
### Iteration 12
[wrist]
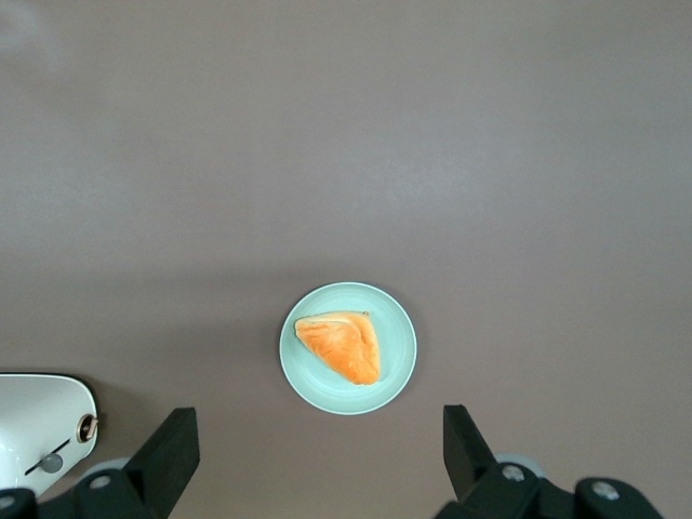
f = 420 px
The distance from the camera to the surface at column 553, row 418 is 64cm.
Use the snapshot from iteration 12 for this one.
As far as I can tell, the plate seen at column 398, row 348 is 62cm from the camera.

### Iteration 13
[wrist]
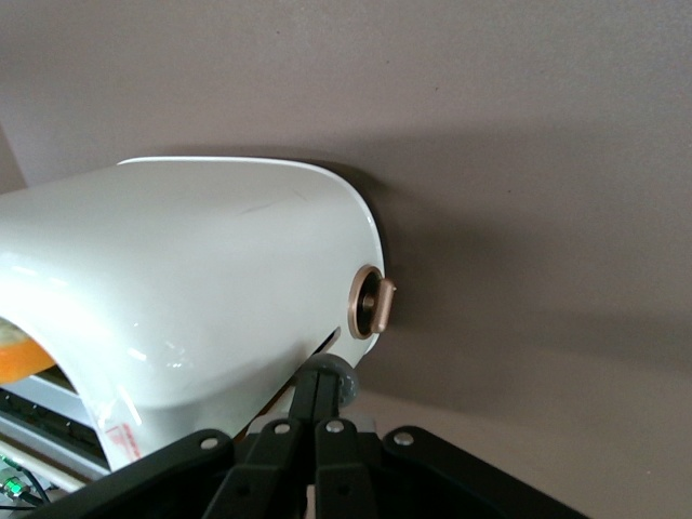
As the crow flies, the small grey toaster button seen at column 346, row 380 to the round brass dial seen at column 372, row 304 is 7cm.
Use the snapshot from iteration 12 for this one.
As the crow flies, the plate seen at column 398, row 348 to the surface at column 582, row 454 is 34cm.

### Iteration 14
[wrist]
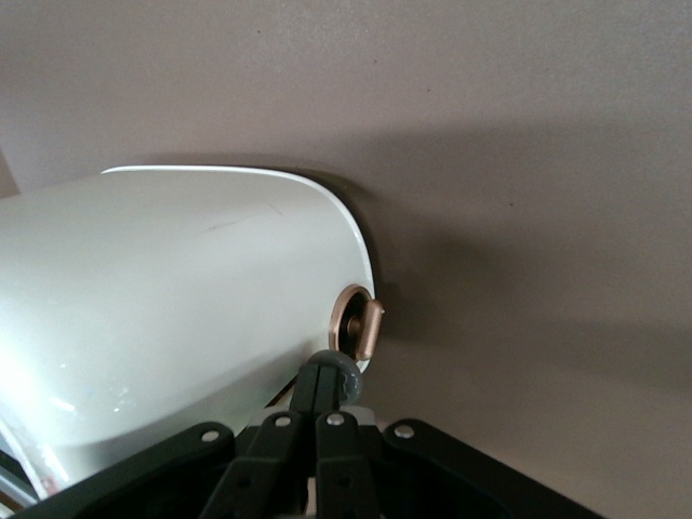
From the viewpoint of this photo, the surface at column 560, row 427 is 21cm away.
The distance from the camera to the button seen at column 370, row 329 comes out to 19cm.
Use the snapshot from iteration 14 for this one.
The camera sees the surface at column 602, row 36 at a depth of 15cm.
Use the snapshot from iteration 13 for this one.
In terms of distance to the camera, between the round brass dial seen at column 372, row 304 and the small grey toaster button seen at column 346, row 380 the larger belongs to the round brass dial.

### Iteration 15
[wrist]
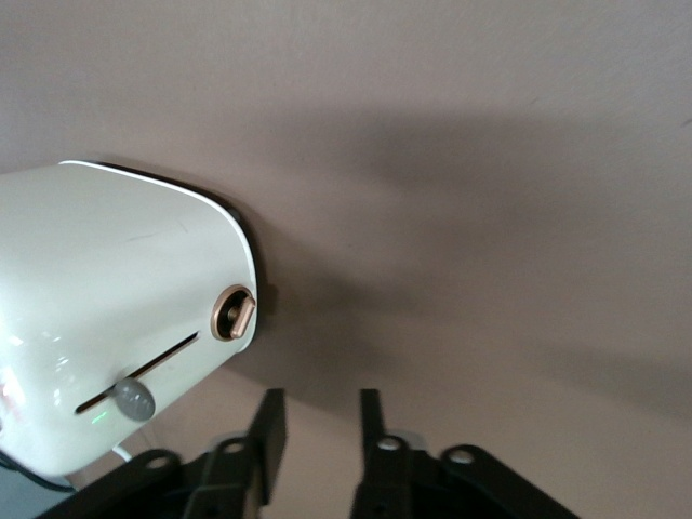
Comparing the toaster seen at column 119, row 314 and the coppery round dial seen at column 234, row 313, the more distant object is the coppery round dial.
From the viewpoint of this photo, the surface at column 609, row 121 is 18cm away.
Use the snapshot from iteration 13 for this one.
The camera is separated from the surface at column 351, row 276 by 20cm.

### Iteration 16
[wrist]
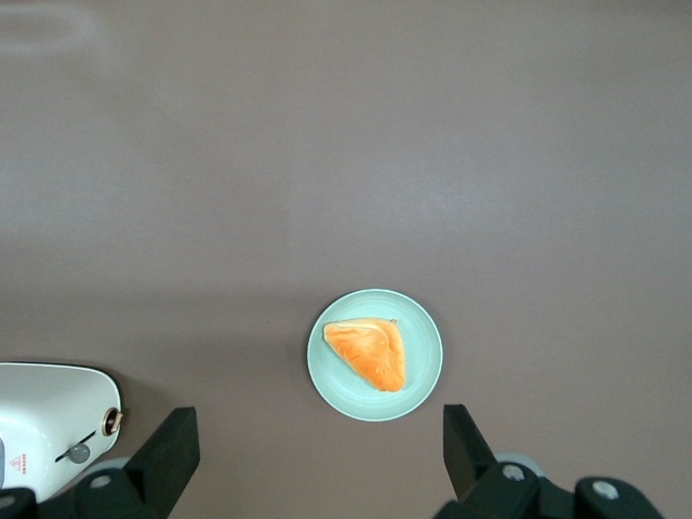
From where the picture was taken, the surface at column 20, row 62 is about 62cm away.
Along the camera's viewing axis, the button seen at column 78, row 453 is 51cm out.
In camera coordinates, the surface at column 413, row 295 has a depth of 63cm.
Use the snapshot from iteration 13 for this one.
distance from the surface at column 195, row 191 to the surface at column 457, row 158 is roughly 13cm
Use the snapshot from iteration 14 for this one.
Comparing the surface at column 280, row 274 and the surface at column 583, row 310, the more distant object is the surface at column 583, row 310.
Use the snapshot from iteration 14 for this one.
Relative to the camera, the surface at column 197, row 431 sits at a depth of 10cm.
